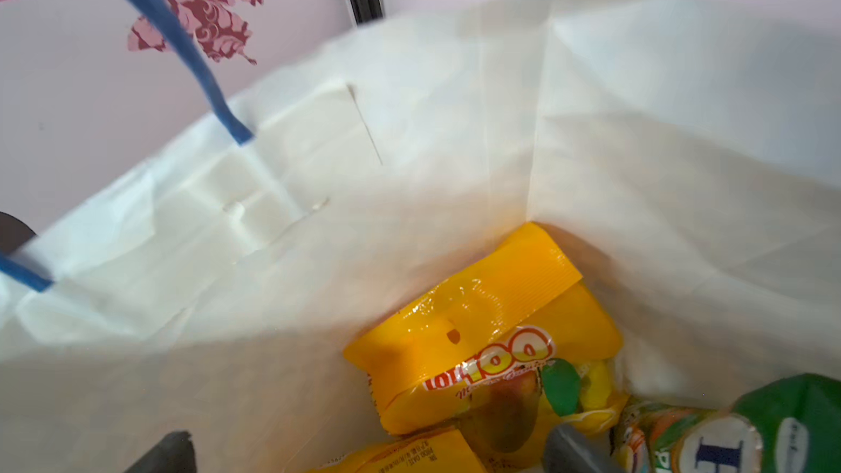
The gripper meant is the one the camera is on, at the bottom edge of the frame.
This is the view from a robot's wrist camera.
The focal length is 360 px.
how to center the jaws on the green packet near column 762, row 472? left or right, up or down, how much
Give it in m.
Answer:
0.150 m right, then 0.048 m down
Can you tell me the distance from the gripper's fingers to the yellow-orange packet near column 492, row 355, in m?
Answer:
0.107 m
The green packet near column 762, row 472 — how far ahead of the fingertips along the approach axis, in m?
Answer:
0.022 m
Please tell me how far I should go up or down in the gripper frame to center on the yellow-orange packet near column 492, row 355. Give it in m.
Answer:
0.042 m down
